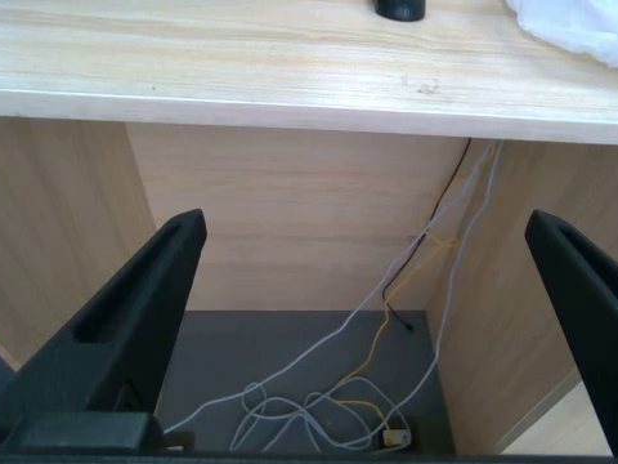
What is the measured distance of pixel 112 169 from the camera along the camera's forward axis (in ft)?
2.540

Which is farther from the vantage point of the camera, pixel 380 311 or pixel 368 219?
pixel 380 311

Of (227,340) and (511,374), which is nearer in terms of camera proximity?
(511,374)

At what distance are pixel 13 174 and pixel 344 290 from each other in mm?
820

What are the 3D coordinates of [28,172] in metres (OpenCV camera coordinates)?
(-0.353, -0.075, 0.557)

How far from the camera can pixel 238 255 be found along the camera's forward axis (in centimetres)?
107.2

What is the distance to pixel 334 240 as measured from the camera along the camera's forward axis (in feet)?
3.387

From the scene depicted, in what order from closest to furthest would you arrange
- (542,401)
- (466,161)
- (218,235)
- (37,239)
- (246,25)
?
(246,25) → (37,239) → (542,401) → (466,161) → (218,235)

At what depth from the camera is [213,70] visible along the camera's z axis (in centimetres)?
32.5

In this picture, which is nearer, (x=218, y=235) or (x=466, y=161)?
(x=466, y=161)

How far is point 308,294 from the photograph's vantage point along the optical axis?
118.9cm

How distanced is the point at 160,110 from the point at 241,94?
5.9cm

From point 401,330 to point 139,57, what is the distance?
1029 mm

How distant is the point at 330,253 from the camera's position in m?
1.063

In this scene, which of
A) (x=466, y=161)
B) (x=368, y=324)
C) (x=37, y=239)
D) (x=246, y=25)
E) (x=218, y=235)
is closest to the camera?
(x=246, y=25)

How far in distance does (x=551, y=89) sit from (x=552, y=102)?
0.018 m

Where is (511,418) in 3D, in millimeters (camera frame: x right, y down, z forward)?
(388, 357, 777)

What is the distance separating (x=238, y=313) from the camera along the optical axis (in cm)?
123.0

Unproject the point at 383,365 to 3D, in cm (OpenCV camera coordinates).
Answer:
(20.0, 36.4, 113.0)

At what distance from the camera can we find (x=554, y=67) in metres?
0.350

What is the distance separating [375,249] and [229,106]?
0.794 meters

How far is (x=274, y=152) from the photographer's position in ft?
2.797

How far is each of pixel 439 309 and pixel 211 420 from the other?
0.649m
